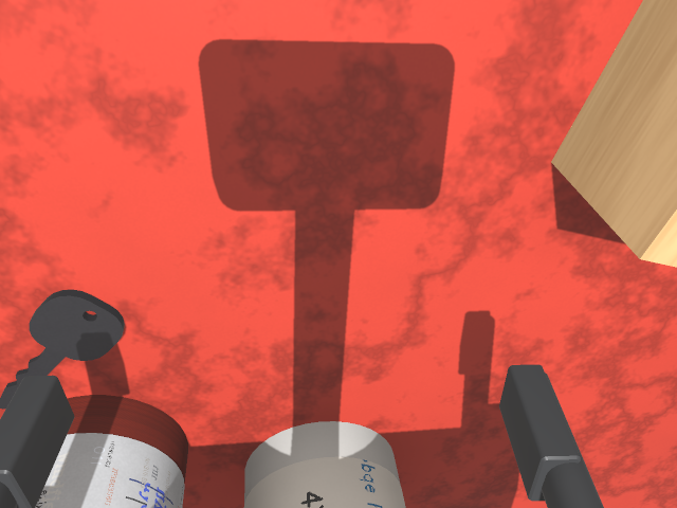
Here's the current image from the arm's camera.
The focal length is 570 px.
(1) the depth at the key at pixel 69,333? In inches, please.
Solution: 6.5 in
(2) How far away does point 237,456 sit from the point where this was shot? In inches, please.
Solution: 8.4 in
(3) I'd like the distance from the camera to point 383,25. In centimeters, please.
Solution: 12.8 cm
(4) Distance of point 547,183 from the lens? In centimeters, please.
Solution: 15.8 cm
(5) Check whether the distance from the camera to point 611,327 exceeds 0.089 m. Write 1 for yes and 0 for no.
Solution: 1
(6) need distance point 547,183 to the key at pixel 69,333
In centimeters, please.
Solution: 14.4 cm
